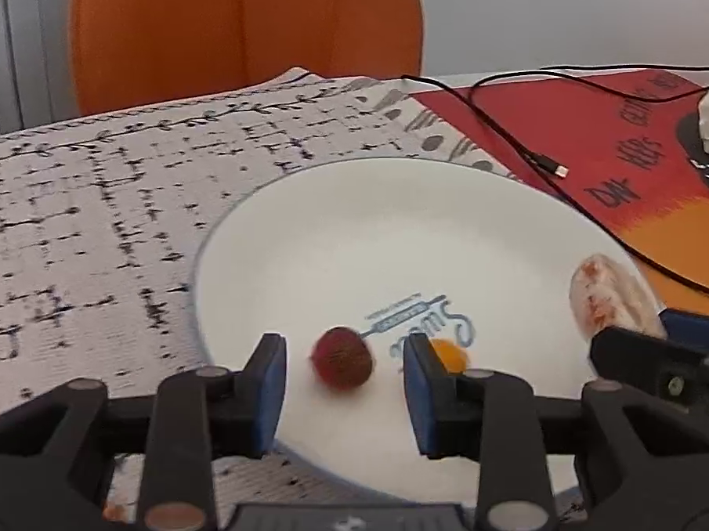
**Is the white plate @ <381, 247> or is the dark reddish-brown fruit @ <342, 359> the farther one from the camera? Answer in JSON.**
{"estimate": "white plate"}

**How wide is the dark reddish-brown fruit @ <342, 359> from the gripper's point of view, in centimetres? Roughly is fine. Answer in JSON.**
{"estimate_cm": 2}

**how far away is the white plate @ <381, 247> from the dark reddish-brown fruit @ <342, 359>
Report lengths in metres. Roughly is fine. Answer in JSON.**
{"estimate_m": 0.09}

